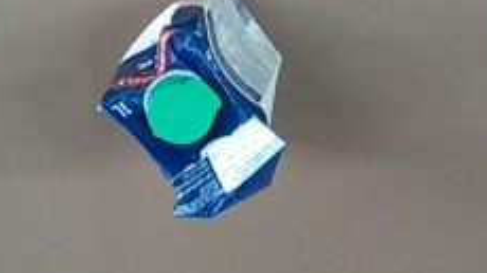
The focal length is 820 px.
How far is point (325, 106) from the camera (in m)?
0.577
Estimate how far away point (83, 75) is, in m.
0.569
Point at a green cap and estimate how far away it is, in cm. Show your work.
Position in the image: (183, 102)
Opposite edges: (153, 81), (204, 132)
Size in pixels = √((204 - 153)² + (132 - 81)²) = 72 px
True size ≈ 3.3 cm
Depth = focal length × true size / size in pixels = 820 × 3.3 / 72 = 37.6 cm
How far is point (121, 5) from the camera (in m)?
0.561
